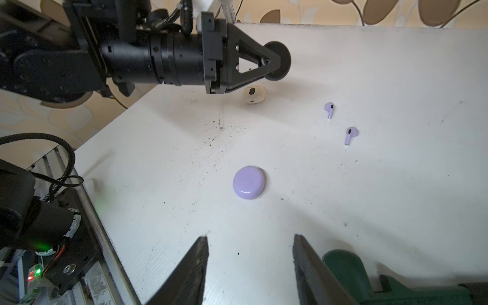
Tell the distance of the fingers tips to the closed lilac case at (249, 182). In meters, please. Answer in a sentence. The Euclidean distance from the gripper fingertips to the closed lilac case at (249, 182) is 0.161 m.
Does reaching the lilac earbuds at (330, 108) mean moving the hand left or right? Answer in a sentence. To center on the lilac earbuds at (330, 108), the arm must translate right.
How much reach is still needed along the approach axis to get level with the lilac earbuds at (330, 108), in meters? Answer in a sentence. Along where the gripper points, the separation between its tips and the lilac earbuds at (330, 108) is 0.243 m.
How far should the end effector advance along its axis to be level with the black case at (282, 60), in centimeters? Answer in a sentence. The forward offset of the black case at (282, 60) from the gripper's fingertips along the tool axis is 21.1 cm.
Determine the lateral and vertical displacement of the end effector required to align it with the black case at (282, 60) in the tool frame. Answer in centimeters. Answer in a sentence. The in-plane displacement from the gripper axis to the black case at (282, 60) amounts to 4.9 cm to the right and 8.2 cm up.
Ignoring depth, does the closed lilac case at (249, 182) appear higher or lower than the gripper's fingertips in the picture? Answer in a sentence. The closed lilac case at (249, 182) is higher in the picture.
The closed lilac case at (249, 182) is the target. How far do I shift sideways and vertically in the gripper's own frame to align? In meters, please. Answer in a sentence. To line the gripper up with the closed lilac case at (249, 182) in its own frame, it should move 0.001 m to the right and 0.070 m down.
